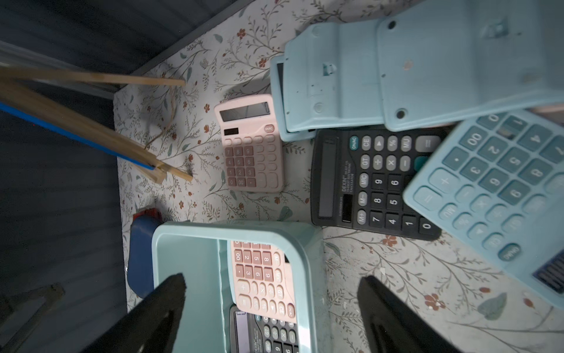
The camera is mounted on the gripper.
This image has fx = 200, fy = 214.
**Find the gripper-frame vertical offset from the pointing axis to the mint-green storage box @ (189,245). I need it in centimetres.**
You'd move 13.2 cm down.

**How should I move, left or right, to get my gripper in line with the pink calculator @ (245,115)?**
Left.

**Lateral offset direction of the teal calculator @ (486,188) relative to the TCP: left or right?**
For the teal calculator @ (486,188), it's right.

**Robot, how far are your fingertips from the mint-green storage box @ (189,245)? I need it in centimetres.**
I'd put it at 23.9 cm.

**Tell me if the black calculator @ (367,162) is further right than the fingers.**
yep

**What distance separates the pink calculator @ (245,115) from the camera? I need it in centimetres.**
It's roughly 32.2 cm from the lens.

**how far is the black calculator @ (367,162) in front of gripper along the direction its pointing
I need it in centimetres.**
Approx. 16.2 cm.

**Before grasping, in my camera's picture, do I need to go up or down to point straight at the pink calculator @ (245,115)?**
Direction: up.

